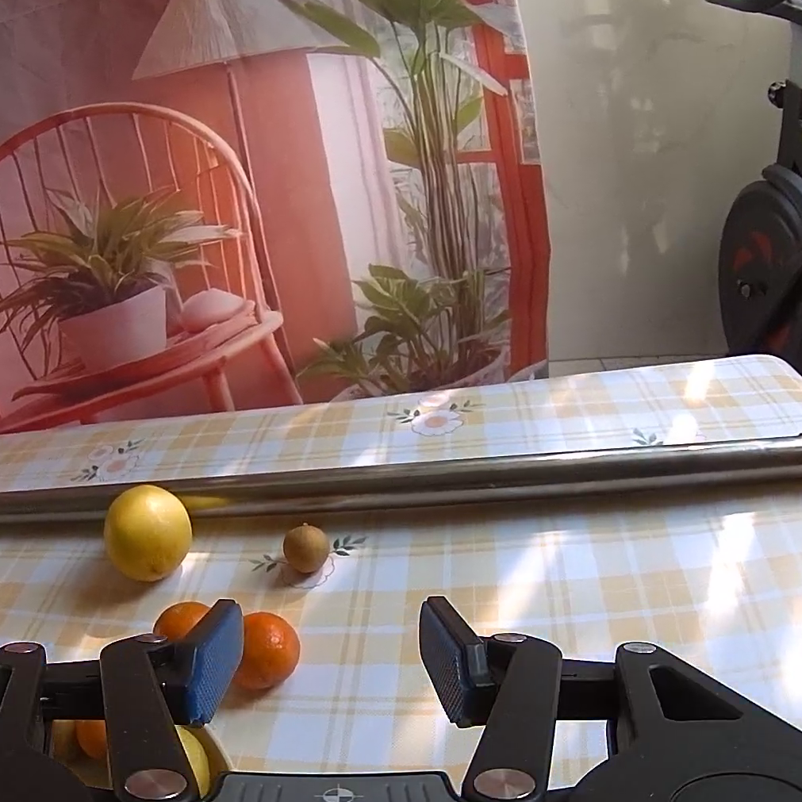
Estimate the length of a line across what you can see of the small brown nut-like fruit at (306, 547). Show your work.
Actual span ≈ 2.9 cm
Endpoints: (294, 571), (317, 526)
Apparent span = √((317 − 294)² + (571 − 526)²) = 51 px
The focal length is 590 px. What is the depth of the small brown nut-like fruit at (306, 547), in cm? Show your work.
Depth = focal length × actual span / apparent span = 590 × 2.9 / 51 = 33.5 cm
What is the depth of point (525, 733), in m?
0.066
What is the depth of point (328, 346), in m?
0.867
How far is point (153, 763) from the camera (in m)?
0.061
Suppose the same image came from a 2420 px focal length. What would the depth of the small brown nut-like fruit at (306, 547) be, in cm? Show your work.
Depth = focal length × actual span / apparent span = 2420 × 2.9 / 51 = 137.6 cm
